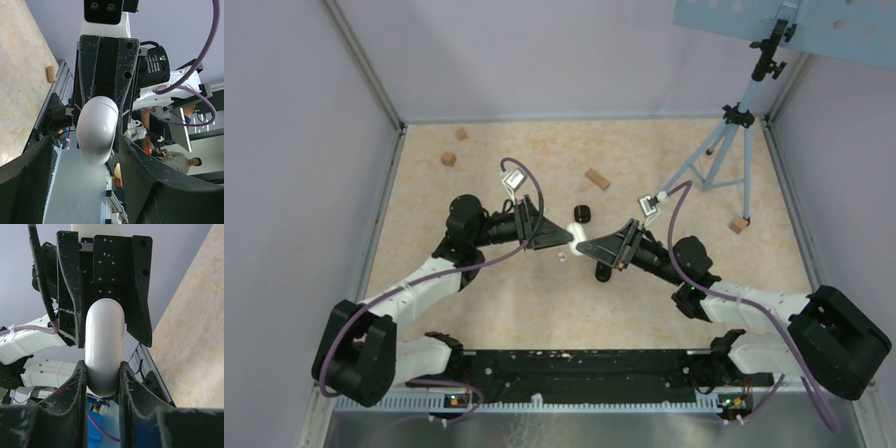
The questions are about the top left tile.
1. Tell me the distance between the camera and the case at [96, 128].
Roughly 13 centimeters
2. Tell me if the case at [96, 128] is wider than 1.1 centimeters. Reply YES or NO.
YES
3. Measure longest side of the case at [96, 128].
Roughly 5 centimeters
